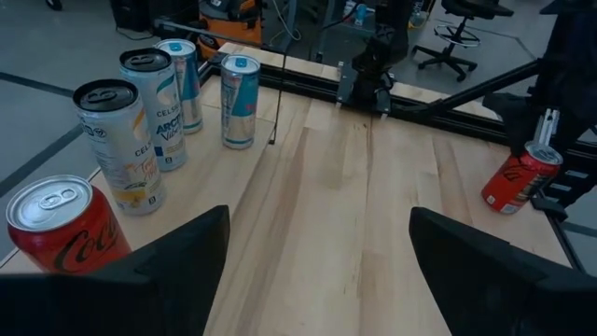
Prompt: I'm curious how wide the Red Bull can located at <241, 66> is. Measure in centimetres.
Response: approximately 5.0 centimetres

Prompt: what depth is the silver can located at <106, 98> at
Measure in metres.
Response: approximately 0.275 metres

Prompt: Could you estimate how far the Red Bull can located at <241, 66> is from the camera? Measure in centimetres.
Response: approximately 39.8 centimetres

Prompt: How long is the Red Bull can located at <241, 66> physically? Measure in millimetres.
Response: approximately 139 millimetres

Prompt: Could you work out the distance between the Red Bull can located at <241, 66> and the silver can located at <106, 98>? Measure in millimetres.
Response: approximately 174 millimetres

